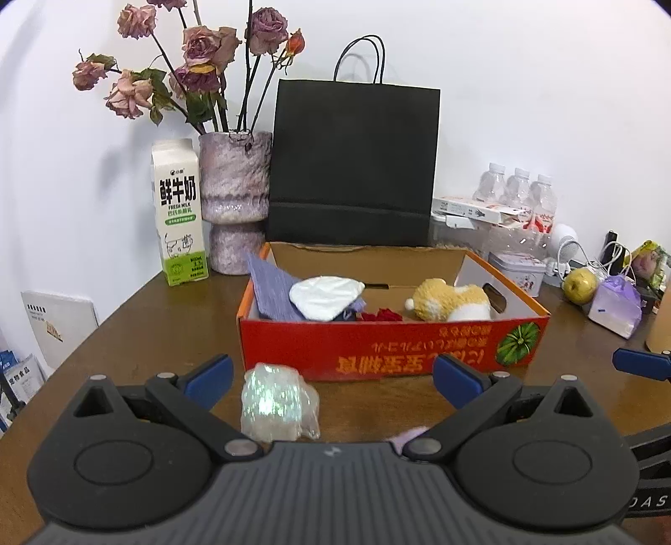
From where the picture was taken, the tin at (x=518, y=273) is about 47.6 cm away.
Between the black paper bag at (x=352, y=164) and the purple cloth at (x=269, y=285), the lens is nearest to the purple cloth.
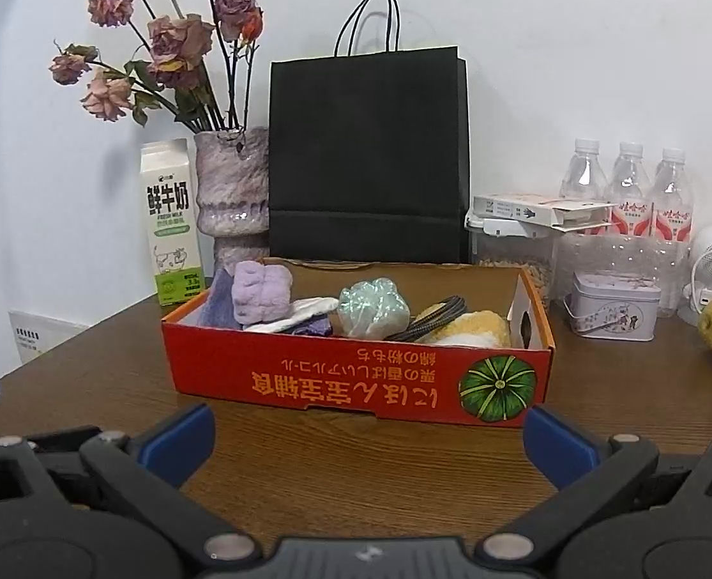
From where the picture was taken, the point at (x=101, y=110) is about 52.1 cm away.
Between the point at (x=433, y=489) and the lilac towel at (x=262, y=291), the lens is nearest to the point at (x=433, y=489).
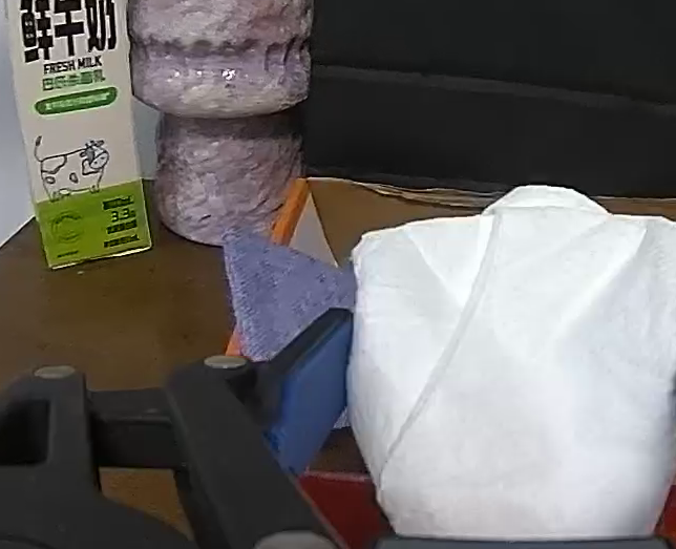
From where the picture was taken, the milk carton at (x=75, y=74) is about 43.3 cm away.
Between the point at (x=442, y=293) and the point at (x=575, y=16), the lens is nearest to the point at (x=442, y=293).
